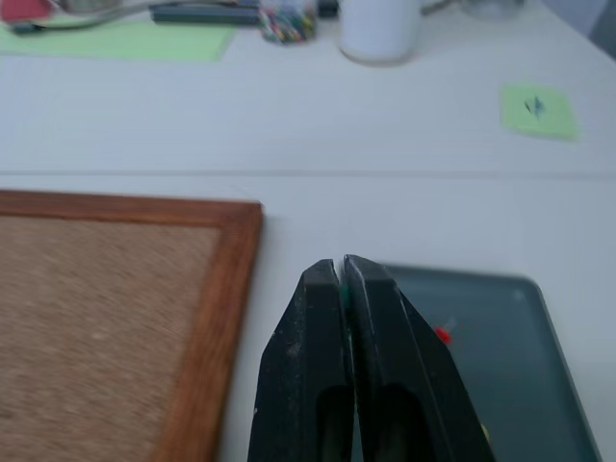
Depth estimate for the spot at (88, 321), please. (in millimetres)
159
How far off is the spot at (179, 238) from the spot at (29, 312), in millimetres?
71
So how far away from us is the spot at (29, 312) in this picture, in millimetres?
161
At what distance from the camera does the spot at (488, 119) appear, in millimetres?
299
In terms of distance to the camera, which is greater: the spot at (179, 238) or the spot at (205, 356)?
spot at (179, 238)
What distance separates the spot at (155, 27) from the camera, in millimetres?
426
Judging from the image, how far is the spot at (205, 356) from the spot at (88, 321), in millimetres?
56
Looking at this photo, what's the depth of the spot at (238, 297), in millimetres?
164
